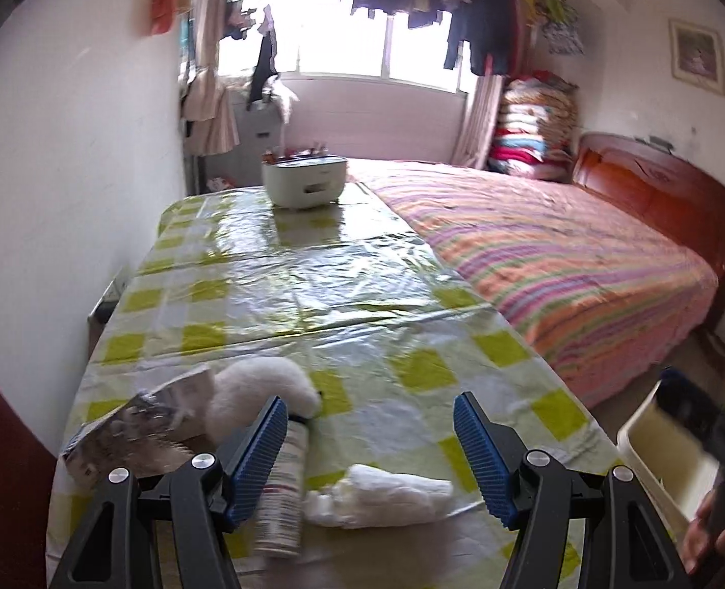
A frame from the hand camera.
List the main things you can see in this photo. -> There is a table with a checked cover, a fluffy white ball, a labelled cylinder, a crumpled white item, a silvery packet, a white container, a bed, stacked bedding and hanging clothes.
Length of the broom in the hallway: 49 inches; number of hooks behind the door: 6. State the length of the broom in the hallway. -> The broom in the hallway is 49 inches long.
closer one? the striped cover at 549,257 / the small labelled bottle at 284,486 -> The small labelled bottle.
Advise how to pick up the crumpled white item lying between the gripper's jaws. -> Close the jaws gently around its middle and lift it slowly, as it looks soft and light.
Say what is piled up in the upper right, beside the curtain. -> It is a tall stack of folded bedding or cloth in many colours.
